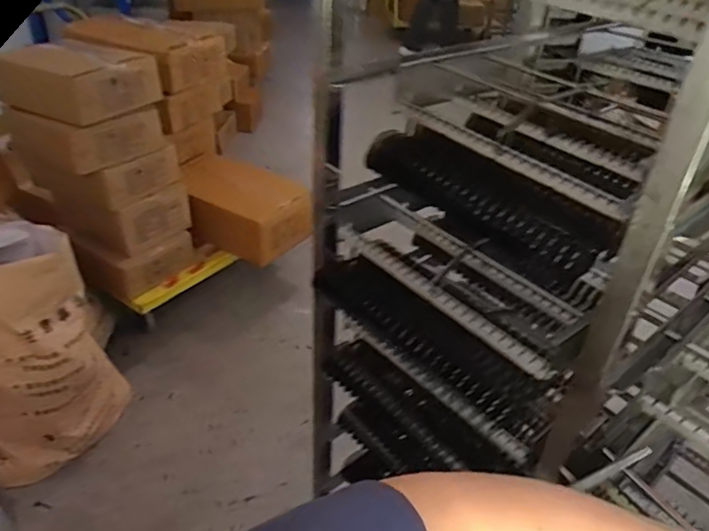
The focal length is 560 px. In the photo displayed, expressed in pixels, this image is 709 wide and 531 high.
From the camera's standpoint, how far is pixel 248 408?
186.0 cm

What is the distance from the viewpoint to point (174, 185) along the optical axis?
1.810 meters

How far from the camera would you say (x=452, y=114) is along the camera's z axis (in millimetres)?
710

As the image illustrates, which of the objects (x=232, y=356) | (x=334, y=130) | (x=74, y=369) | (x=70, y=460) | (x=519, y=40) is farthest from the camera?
(x=232, y=356)

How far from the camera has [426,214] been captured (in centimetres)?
76.5

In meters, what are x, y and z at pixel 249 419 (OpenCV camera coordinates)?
(-0.343, 0.505, 1.824)

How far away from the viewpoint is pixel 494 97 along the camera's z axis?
28.19 inches

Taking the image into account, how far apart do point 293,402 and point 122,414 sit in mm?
530

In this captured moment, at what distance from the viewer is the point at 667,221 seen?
0.362 meters

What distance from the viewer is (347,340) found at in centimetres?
78.3

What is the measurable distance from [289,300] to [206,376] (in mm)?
425

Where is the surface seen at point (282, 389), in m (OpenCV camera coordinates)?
(-0.248, 0.428, 1.913)

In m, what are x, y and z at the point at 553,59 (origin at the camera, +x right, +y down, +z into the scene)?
(0.312, -0.324, 0.864)

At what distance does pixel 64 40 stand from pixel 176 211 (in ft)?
1.875

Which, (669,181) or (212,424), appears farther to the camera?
(212,424)

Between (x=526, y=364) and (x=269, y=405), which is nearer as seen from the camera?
(x=526, y=364)

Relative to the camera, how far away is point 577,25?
33.04 inches

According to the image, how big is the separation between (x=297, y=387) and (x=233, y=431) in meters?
0.289

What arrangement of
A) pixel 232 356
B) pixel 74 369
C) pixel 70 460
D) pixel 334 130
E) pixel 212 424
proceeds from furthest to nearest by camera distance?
pixel 232 356 > pixel 212 424 > pixel 70 460 > pixel 74 369 > pixel 334 130

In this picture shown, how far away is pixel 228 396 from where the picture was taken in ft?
6.134

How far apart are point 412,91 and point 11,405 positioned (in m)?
1.294

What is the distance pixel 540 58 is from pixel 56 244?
1211 mm
